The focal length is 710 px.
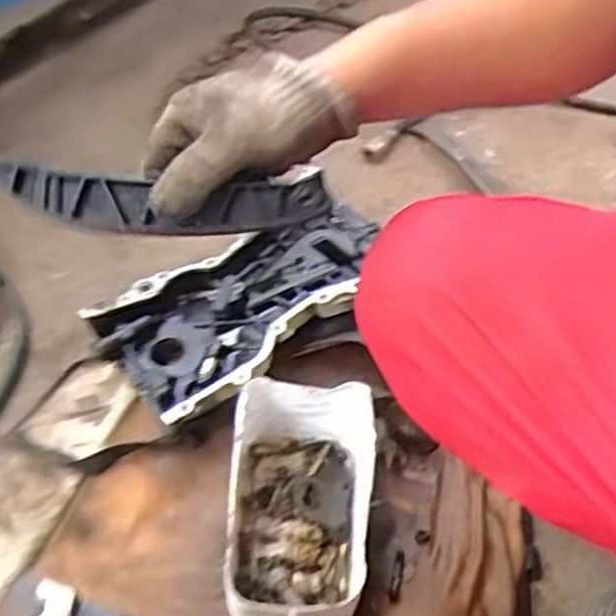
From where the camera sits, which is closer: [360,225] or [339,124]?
[339,124]

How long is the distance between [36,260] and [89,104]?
0.42 meters

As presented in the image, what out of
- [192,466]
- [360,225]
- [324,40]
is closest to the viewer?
[192,466]

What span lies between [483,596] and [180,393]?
1.168 feet

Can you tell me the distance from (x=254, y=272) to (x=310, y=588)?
0.38 metres

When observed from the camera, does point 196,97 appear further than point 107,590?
No

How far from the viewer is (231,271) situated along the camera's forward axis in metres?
0.84

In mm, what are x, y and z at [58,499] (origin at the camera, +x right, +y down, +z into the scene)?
(-241, 185, 674)

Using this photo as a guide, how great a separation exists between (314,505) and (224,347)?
7.87 inches

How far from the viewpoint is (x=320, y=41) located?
141.4cm

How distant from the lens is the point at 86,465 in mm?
686

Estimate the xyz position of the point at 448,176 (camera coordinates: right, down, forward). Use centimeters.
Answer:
(21.0, -19.6, 106.1)

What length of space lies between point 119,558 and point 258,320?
0.29 metres

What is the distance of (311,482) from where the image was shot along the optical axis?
68.7cm

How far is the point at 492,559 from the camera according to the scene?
652 mm

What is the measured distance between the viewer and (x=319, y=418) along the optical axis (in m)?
0.71

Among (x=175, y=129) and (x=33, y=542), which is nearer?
(x=175, y=129)

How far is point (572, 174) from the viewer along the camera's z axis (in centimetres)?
109.6

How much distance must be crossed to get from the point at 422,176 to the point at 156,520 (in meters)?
0.63

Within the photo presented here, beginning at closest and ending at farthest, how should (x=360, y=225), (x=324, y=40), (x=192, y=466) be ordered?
(x=192, y=466), (x=360, y=225), (x=324, y=40)

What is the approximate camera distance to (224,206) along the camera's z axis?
0.43m

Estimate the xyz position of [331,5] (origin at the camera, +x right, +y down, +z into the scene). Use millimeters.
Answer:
(46, -577, 1377)

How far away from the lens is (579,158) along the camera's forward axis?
1103 mm
